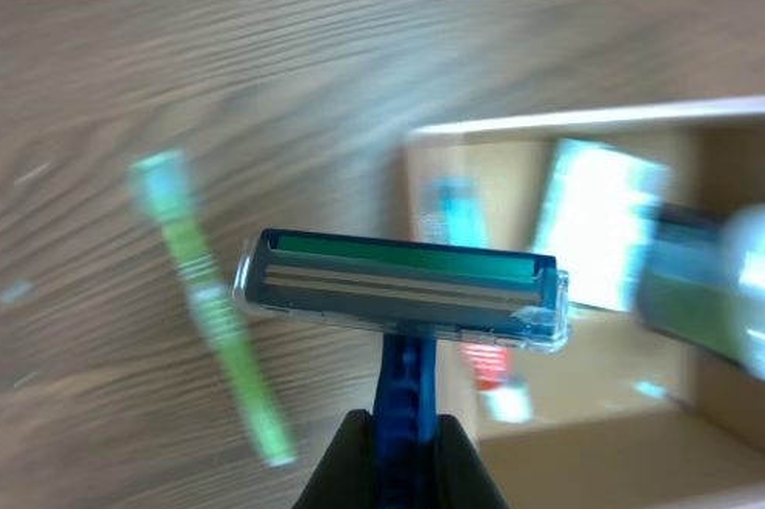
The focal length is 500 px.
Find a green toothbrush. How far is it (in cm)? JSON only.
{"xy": [159, 183], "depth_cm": 26.0}
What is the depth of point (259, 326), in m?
0.28
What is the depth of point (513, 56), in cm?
28.1
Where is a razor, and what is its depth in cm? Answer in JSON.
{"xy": [424, 292], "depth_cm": 8.2}
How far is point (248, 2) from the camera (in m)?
0.25
